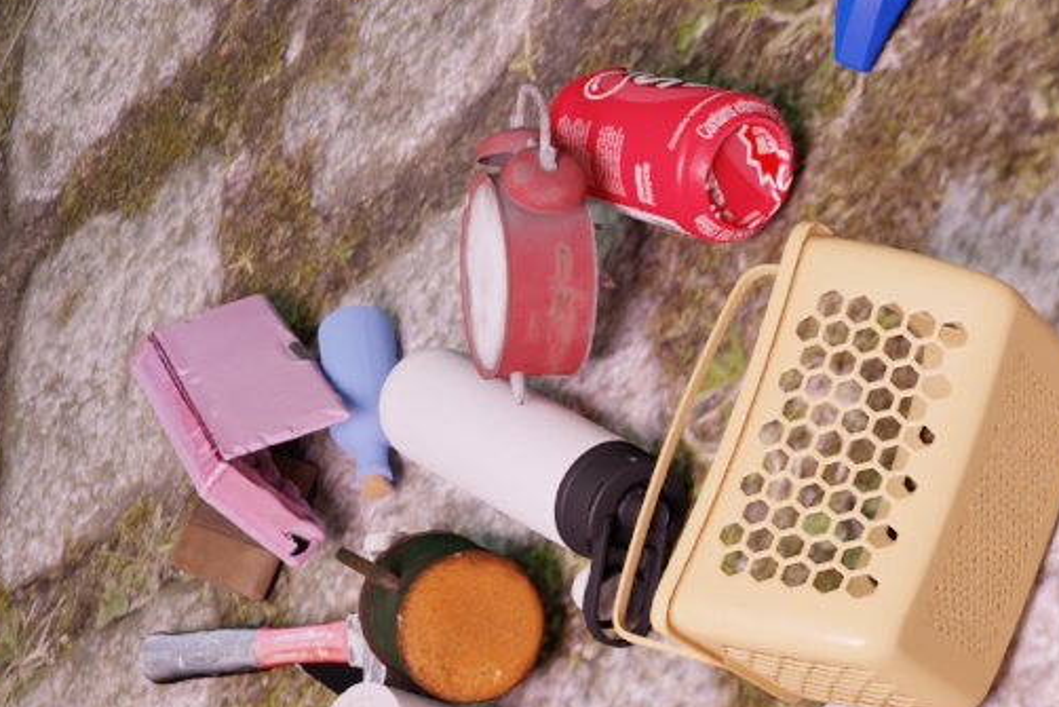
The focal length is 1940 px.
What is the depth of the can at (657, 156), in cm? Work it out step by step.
Opposite edges: (551, 128), (794, 177)
Real size parallel to the image plane ≈ 13.1 cm
Size in the image = √((794 - 551)² + (177 - 128)²) = 248 px
Distance from the camera = focal length · real size / size in the image = 1940 · 13.1 / 248 = 102.5 cm
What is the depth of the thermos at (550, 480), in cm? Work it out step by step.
Opposite edges: (387, 378), (650, 628)
Real size parallel to the image plane ≈ 19.8 cm
Size in the image = √((650 - 387)² + (628 - 378)²) = 363 px
Distance from the camera = focal length · real size / size in the image = 1940 · 19.8 / 363 = 105.8 cm
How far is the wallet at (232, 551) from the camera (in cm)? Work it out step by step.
Opposite edges: (279, 453), (224, 590)
Real size parallel to the image plane ≈ 10.1 cm
Size in the image = √((279 - 224)² + (590 - 453)²) = 148 px
Distance from the camera = focal length · real size / size in the image = 1940 · 10.1 / 148 = 132.4 cm
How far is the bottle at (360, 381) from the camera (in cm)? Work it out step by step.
Opposite edges: (352, 304), (379, 499)
Real size parallel to the image plane ≈ 12.2 cm
Size in the image = √((379 - 352)² + (499 - 304)²) = 197 px
Distance from the camera = focal length · real size / size in the image = 1940 · 12.2 / 197 = 120.1 cm
